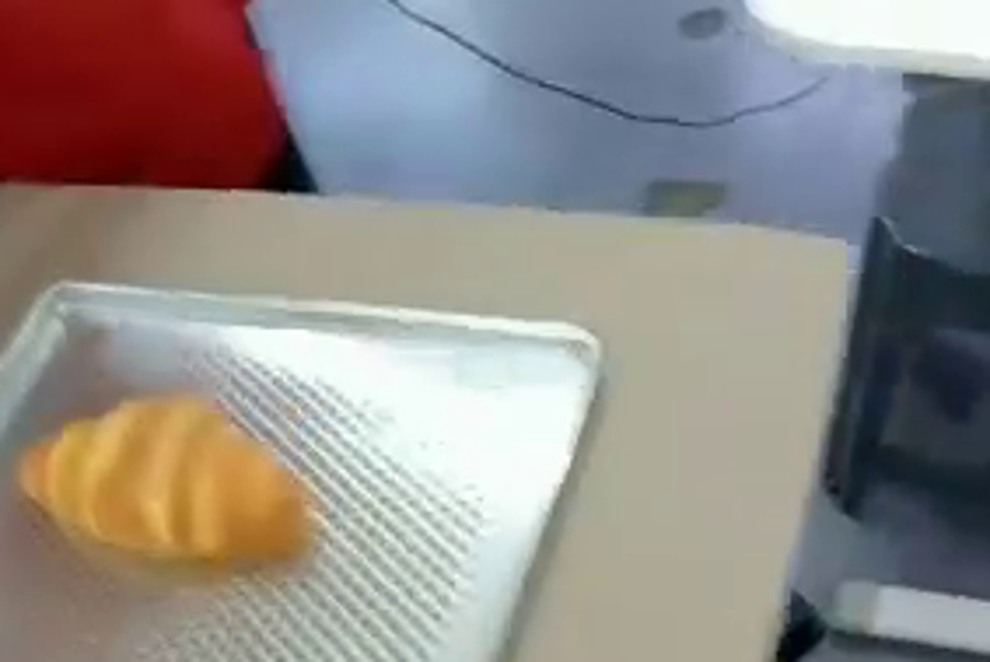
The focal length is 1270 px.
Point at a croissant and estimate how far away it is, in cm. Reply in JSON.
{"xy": [159, 478], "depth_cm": 52.0}
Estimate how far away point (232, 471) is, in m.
0.520
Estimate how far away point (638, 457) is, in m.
0.509
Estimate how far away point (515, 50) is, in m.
2.112
